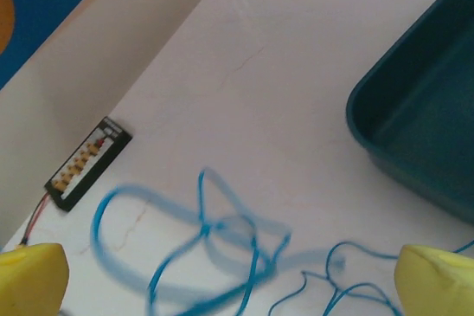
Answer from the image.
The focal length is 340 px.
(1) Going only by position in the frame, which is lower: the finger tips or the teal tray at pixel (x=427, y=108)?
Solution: The finger tips.
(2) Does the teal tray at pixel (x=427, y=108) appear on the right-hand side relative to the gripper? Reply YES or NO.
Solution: YES
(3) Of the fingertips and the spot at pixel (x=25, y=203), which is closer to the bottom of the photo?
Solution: The fingertips.
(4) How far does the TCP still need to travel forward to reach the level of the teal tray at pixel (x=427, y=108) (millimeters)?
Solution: 236 millimeters forward.
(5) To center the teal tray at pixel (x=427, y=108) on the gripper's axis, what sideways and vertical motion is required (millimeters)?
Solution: 189 millimeters right, 45 millimeters down.
